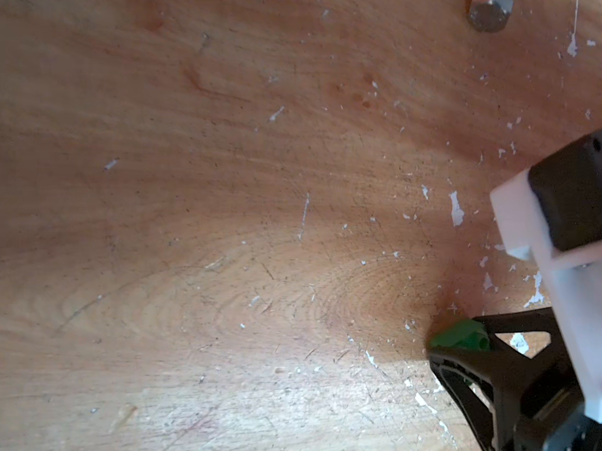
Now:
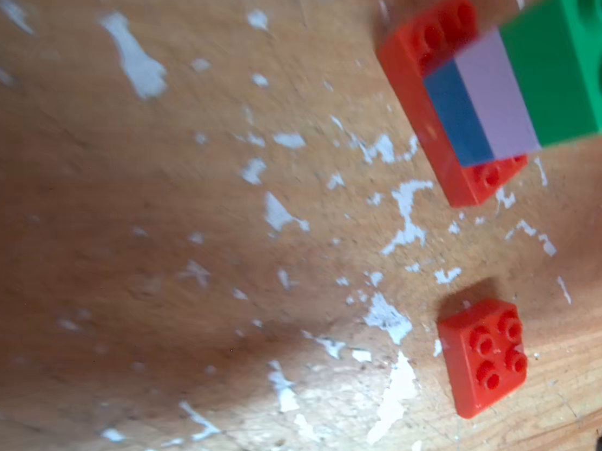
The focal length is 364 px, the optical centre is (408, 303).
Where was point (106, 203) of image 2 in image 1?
[433, 273]
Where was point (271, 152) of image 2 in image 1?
[492, 253]
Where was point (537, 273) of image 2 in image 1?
hidden
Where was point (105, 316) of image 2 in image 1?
[420, 324]
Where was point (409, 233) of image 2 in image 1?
[537, 297]
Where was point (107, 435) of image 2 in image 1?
[407, 382]
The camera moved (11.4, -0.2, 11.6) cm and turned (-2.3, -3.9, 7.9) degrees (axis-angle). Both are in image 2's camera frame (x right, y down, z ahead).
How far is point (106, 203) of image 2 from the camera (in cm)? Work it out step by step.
In image 1: (433, 273)
Lens distortion: small, but non-square pixels can throw off triangulation
Depth ≈ 10.4 cm
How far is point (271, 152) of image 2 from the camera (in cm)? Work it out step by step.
In image 1: (492, 253)
Lens distortion: small, but non-square pixels can throw off triangulation
Depth ≈ 12.3 cm
